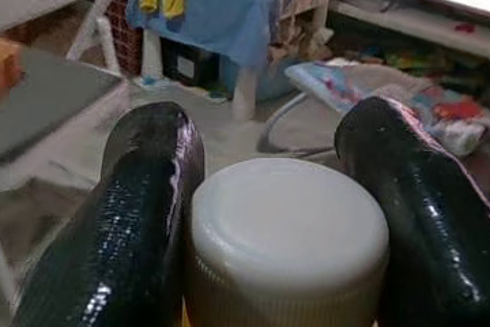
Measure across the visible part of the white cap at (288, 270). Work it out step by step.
Real size ≈ 2.4 cm
Edge pixels: (189, 263), (381, 278)
Size in pixels = √((381 − 189)² + (278 − 263)²) = 193 px
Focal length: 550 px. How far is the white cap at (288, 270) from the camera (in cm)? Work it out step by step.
Depth = focal length × real size / size in pixels = 550 × 2.4 / 193 = 6.8 cm
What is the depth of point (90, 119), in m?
0.978
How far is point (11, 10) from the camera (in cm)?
77.5
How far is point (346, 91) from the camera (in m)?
1.411
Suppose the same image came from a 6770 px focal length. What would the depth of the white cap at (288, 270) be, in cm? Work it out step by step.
Depth = focal length × real size / size in pixels = 6770 × 2.4 / 193 = 84.2 cm
